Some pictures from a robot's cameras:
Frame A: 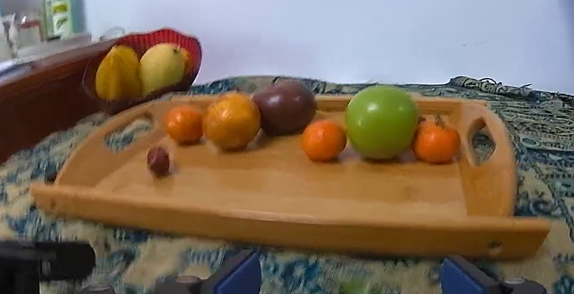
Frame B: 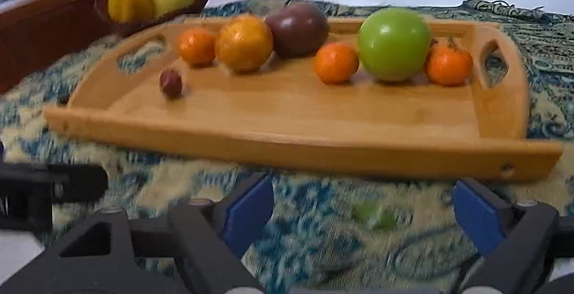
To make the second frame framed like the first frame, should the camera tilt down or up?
up
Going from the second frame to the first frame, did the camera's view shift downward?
no
